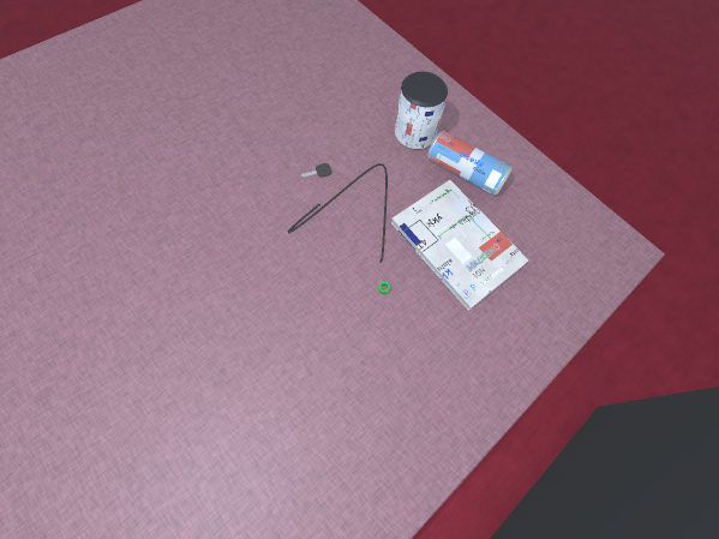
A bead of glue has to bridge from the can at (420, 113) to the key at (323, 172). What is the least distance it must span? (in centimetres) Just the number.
13
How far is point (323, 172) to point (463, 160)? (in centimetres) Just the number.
23
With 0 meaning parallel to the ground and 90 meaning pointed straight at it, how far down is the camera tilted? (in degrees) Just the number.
68
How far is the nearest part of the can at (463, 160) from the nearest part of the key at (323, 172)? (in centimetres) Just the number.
16
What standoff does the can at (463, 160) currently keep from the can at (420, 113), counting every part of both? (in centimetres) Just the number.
1
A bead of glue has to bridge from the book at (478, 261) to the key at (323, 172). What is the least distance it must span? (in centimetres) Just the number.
13
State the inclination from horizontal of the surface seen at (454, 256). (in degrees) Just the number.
0
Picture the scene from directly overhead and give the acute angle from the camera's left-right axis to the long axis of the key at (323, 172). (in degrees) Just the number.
20
